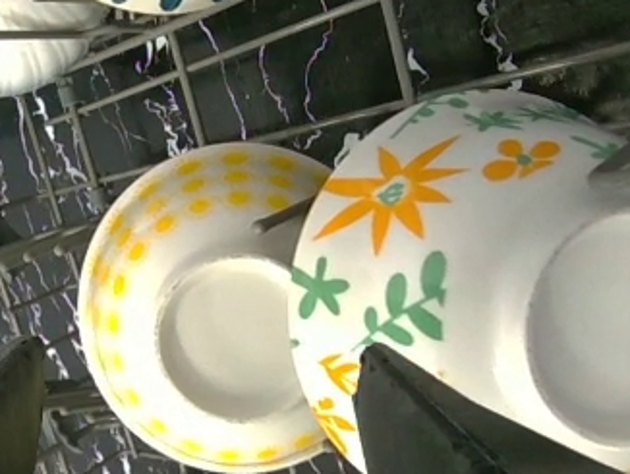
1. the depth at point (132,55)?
That's 41.1 centimetres.
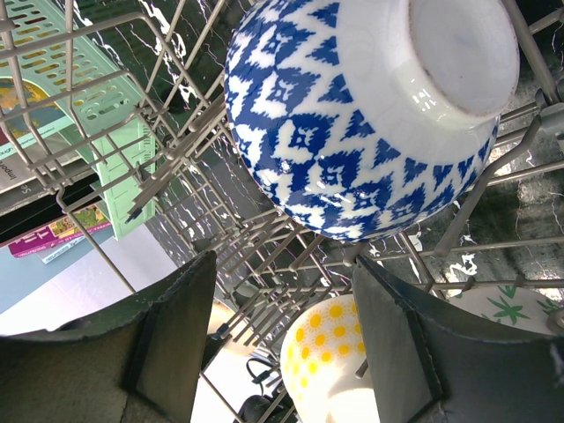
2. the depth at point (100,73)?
That's 42.7 centimetres.
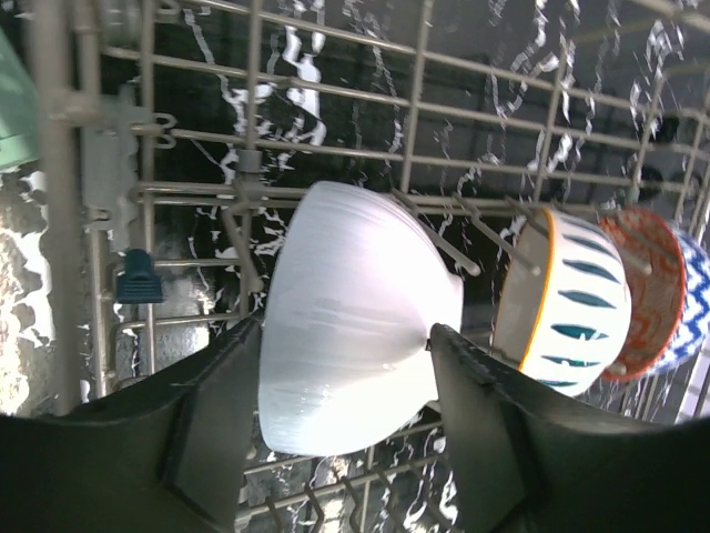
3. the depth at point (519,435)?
That's 7.6 centimetres.
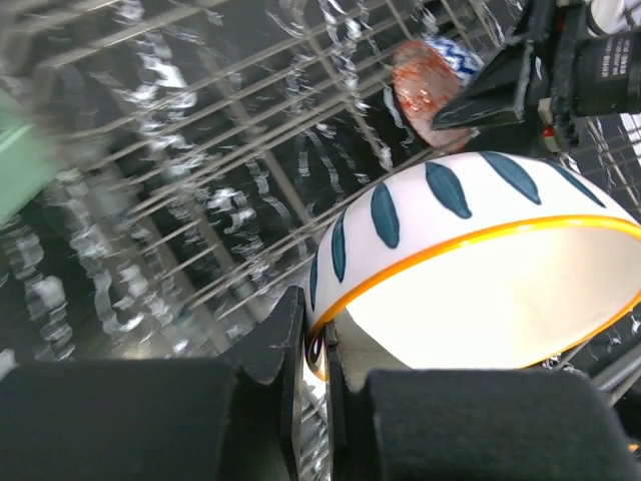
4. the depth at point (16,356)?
That's 34.8 centimetres.
